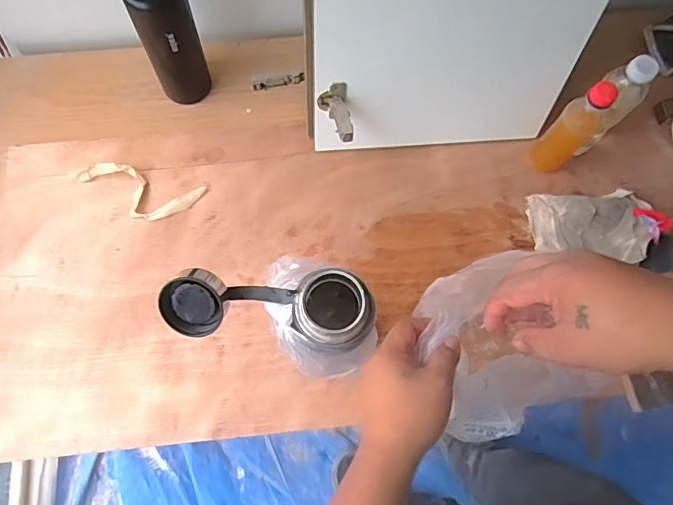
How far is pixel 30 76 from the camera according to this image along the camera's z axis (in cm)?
79.5

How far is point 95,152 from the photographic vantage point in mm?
744

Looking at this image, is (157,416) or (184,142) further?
(184,142)

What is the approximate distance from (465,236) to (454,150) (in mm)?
138

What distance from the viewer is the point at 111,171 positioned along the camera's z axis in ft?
2.359

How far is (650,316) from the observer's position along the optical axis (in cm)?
30.8

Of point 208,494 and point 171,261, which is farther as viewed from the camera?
point 208,494

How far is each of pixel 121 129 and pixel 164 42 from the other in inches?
6.72

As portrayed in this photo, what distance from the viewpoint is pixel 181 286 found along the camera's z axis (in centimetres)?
48.4

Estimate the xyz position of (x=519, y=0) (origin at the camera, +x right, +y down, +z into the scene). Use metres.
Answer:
(0.229, -0.317, 0.640)

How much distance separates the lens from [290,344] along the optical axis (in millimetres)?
480

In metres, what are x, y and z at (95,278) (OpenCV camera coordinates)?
(-0.342, 0.036, 0.691)

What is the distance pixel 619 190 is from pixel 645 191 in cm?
4.6

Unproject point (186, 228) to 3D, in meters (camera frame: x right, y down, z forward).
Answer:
(-0.219, -0.036, 0.721)

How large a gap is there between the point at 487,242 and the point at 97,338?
56.4 cm

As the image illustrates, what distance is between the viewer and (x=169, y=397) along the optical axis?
0.656m

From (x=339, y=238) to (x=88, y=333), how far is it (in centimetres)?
37.5

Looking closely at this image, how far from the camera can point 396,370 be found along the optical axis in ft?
1.341

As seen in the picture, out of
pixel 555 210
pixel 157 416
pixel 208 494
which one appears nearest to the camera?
pixel 157 416

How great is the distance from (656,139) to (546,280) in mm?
604

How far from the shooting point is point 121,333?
67.6cm

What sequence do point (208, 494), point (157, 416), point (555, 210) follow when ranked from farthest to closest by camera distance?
point (208, 494), point (555, 210), point (157, 416)
